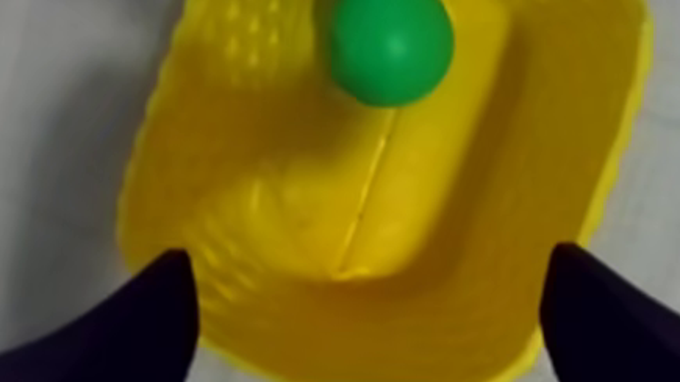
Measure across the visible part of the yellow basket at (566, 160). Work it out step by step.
Physical span ≈ 18.9 cm
Opposite edges: (169, 48), (600, 208)
Span in the image = √((600 - 169)² + (208 - 48)²) = 460 px
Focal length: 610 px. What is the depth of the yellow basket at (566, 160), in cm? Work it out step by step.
Depth = focal length × physical span / span in the image = 610 × 18.9 / 460 = 25.1 cm
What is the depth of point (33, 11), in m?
0.362
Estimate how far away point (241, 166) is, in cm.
34.3
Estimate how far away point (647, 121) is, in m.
0.339
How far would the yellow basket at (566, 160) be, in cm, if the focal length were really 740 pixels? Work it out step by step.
Depth = focal length × physical span / span in the image = 740 × 18.9 / 460 = 30.4 cm
